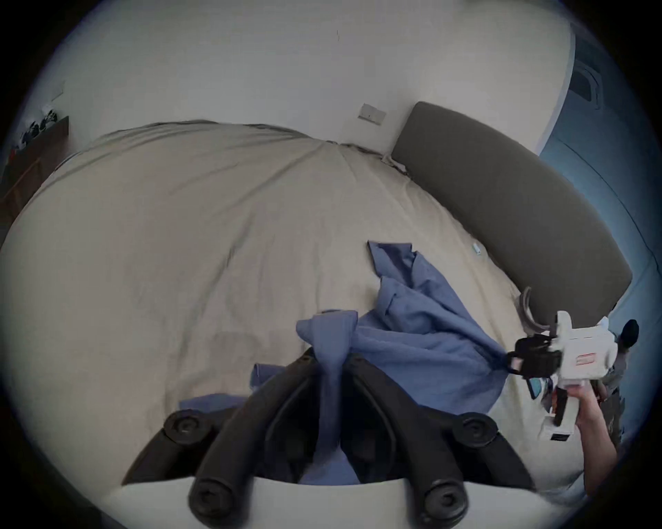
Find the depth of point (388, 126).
105.7 centimetres

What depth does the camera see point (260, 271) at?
25.6 centimetres

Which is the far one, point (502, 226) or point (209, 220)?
Point (502, 226)

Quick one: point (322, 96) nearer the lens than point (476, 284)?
No

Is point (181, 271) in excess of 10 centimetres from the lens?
Yes

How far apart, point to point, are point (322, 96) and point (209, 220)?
102.4 centimetres

